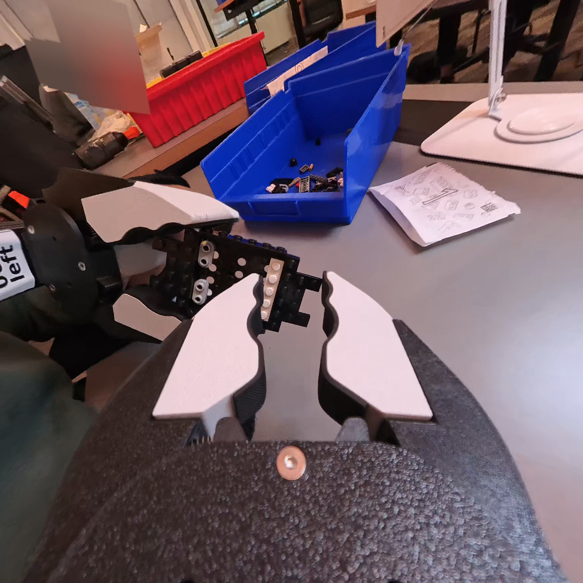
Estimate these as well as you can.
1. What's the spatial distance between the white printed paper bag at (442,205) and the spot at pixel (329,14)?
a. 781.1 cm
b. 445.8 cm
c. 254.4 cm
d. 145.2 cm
b
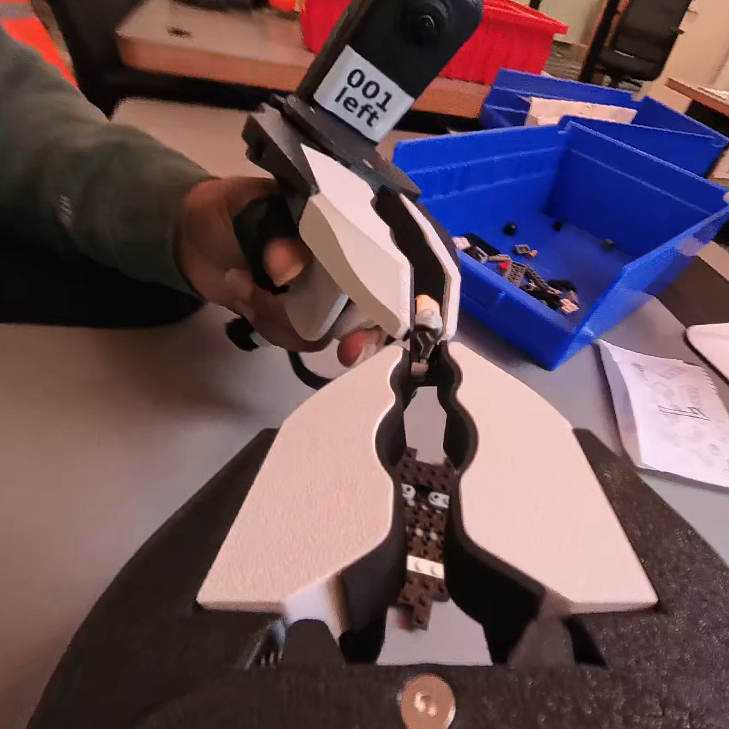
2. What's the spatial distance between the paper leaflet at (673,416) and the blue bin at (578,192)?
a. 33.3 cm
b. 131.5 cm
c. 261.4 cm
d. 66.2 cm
a
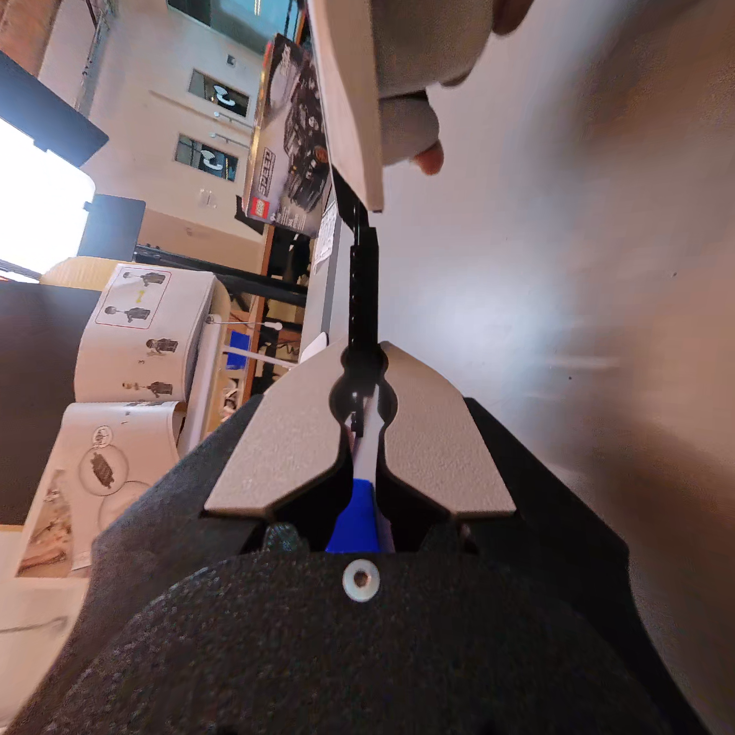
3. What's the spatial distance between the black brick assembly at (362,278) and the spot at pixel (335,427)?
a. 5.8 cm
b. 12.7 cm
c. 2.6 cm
a
